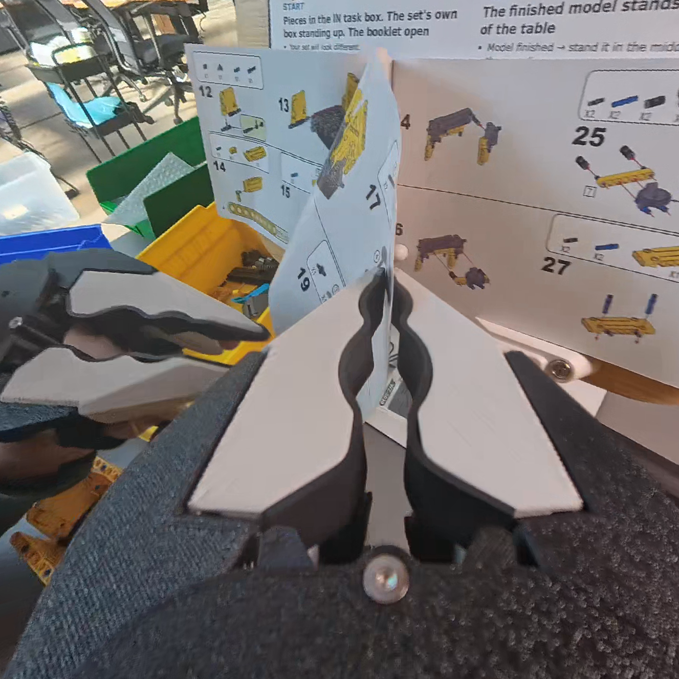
1. Tell me the distance from the camera to the spot at pixel (274,357).
9.6cm.
2. in the picture how much farther away the spot at pixel (87,440) is than the spot at pixel (313,284)
5.1cm.
3. Estimate, in the real 3D scene, the distance from the spot at pixel (313,284) to the spot at pixel (274,357).
8.5cm.
4. Answer this for the image: the spot at pixel (373,173) closer to the camera than the spot at pixel (557,400)? Write 1 for yes and 0 for no.
0
